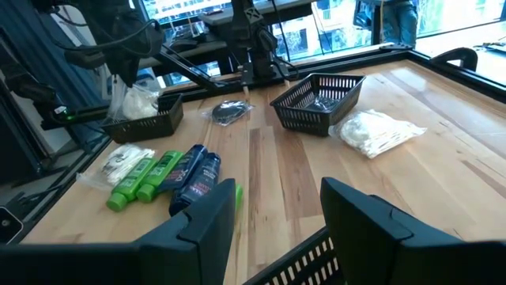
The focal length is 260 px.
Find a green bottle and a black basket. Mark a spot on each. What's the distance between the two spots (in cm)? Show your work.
Green bottle: at (125, 189), depth ≈ 35.9 cm
Black basket: at (337, 87), depth ≈ 49.9 cm
Gap across the image ≈ 38.3 cm
Depth gap = 49.9 - 35.9 = 14.0 cm
Distance = √(gap across the image² + depth gap²) = √(38.3² + 14.0²) = 40.8 cm
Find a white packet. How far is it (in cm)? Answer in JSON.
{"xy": [103, 179], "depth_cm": 42.2}
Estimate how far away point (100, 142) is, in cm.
56.2
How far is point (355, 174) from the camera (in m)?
0.33
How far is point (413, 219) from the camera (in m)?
0.07
